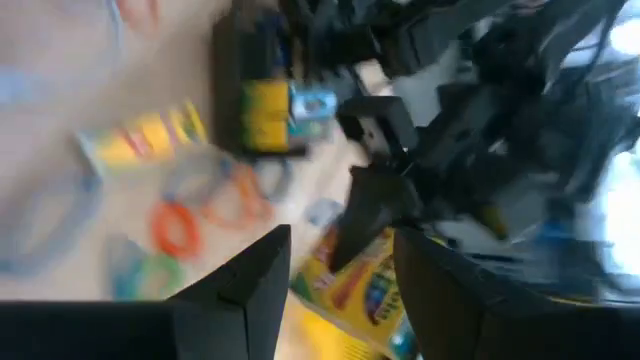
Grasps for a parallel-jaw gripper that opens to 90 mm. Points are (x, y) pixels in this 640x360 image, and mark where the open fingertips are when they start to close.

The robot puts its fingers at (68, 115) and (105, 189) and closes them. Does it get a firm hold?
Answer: No

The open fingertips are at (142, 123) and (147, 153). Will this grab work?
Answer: No

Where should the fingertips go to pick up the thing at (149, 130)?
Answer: [[129, 109], [156, 167]]

